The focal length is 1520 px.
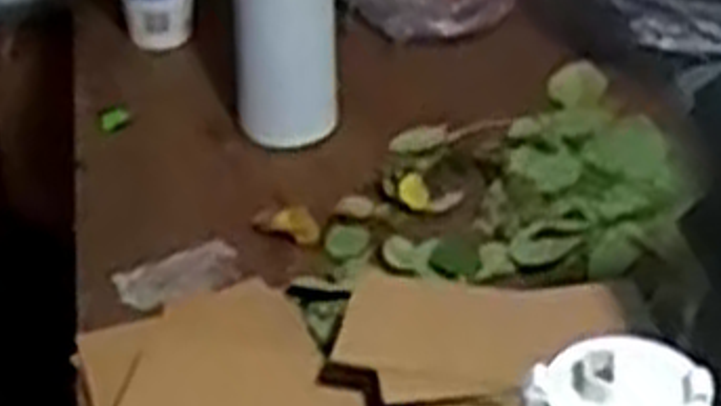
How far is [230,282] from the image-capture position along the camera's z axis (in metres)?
1.009

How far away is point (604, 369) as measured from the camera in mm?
649

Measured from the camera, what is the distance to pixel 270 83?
1098 mm

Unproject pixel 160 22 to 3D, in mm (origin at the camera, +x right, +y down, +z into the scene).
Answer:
(-163, -148, 1241)

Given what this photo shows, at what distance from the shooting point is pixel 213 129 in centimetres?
114.6

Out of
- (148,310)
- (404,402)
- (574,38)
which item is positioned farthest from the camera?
(574,38)

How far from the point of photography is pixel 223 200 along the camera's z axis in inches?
43.47

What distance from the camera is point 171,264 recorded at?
1.025m

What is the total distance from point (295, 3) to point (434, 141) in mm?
144

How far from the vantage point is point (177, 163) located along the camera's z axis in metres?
1.110

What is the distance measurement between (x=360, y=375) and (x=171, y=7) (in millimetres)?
510

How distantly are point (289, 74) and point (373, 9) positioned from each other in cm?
17.1

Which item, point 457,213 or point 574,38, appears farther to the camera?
point 574,38

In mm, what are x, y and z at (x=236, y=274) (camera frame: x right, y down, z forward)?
(-84, 49, 1031)

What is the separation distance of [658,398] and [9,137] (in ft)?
4.311

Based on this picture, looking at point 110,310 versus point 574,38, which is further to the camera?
point 574,38

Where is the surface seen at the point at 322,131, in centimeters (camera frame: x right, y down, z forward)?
(-2.9, -5.4, 115.3)

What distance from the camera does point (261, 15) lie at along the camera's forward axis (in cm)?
106.9

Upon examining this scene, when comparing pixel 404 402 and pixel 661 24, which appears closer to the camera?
pixel 404 402

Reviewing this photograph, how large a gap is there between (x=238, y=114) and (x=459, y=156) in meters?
0.167

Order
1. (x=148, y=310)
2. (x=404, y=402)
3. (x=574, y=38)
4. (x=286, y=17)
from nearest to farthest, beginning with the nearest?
(x=404, y=402) < (x=148, y=310) < (x=286, y=17) < (x=574, y=38)

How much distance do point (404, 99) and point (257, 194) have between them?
0.477 feet

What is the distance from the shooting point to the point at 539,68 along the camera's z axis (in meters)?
1.203
